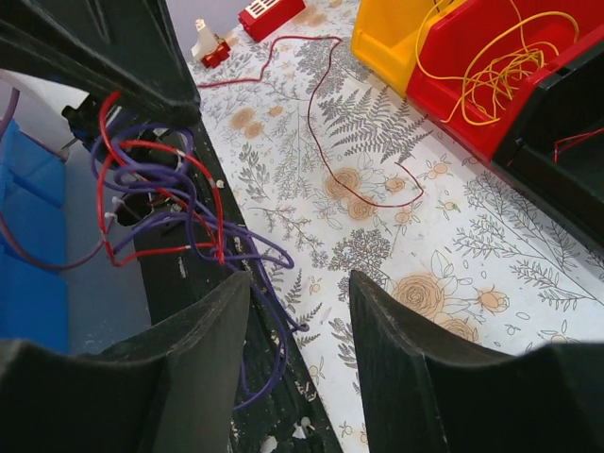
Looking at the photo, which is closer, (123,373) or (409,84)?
(123,373)

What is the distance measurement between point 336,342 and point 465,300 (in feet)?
0.353

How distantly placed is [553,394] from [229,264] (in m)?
0.378

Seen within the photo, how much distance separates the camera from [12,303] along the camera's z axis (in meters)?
0.408

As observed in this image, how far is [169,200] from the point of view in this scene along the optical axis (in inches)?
19.55

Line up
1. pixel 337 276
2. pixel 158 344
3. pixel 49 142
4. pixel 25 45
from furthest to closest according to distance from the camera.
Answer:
1. pixel 49 142
2. pixel 337 276
3. pixel 25 45
4. pixel 158 344

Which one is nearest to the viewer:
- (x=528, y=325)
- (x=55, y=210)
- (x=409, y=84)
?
(x=528, y=325)

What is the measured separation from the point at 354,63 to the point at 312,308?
325 mm

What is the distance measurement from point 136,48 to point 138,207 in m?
0.432

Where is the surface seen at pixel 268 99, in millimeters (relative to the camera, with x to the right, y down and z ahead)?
(-48, -184, 520)

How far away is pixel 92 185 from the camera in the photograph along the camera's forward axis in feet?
2.013

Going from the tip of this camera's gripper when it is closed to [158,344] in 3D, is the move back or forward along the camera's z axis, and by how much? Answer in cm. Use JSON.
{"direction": "back", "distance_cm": 7.5}

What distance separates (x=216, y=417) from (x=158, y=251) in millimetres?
398

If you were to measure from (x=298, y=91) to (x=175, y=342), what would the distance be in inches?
18.66

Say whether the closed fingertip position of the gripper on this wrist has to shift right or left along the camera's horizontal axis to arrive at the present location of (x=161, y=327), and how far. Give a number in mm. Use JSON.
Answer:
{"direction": "left", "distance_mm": 32}

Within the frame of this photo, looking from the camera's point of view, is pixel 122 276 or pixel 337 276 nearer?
pixel 337 276

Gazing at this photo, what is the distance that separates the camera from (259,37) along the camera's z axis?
1.991 ft

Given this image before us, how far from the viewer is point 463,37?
0.341m

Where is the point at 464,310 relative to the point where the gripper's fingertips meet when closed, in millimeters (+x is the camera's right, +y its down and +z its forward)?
(124, 42, 130)

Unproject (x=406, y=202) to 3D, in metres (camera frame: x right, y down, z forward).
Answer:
(0.097, -0.026, 0.345)

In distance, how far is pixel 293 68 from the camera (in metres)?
0.532

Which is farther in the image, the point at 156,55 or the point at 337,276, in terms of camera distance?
the point at 337,276

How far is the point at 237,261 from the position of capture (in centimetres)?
40.3

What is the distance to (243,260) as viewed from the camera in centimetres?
39.0

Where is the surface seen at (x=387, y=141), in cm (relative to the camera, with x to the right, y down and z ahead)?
(9.0, -9.5, 39.1)

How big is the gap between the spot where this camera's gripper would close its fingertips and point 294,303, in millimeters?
201

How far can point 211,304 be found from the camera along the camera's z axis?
10.4cm
